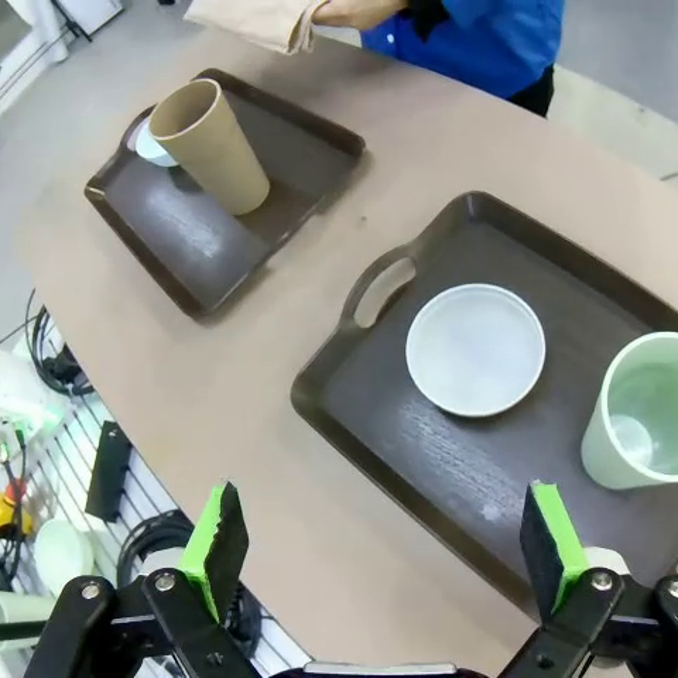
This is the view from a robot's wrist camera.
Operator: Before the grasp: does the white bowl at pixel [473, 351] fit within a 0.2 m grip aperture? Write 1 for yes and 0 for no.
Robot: 1
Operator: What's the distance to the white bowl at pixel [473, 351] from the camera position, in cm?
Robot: I'd say 44.7 cm.
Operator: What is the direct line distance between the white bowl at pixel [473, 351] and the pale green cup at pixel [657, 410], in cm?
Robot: ~16.8 cm
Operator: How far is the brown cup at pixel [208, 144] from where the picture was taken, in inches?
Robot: Close to 18.5 in.
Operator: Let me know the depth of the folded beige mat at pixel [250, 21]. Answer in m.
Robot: The camera is 0.512 m from the folded beige mat at pixel [250, 21].
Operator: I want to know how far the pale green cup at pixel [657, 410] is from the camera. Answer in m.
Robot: Maybe 0.361 m.
